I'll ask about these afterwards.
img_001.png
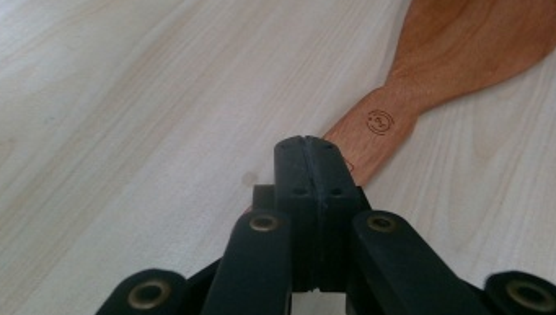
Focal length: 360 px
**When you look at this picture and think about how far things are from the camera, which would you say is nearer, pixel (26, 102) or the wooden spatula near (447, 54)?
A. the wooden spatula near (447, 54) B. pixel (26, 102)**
B.

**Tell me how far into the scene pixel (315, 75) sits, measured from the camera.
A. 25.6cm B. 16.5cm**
B.

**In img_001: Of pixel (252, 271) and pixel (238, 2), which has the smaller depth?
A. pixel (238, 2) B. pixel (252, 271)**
B.

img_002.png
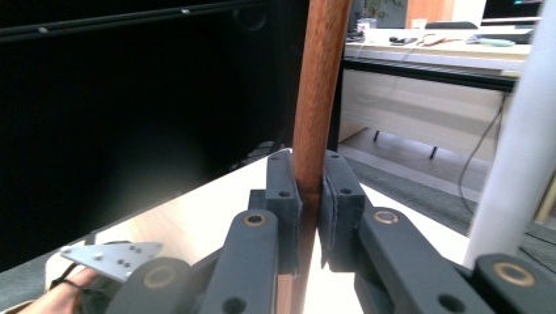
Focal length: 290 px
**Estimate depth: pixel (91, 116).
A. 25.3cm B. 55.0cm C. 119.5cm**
C.

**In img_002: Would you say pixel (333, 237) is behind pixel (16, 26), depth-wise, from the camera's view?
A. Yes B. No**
B.

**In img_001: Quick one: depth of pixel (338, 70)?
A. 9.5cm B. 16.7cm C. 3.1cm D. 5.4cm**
B.

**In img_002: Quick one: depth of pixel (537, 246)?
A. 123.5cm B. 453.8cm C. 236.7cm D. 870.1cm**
A.

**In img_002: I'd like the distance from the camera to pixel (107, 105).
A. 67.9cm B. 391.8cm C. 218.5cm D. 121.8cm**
D.

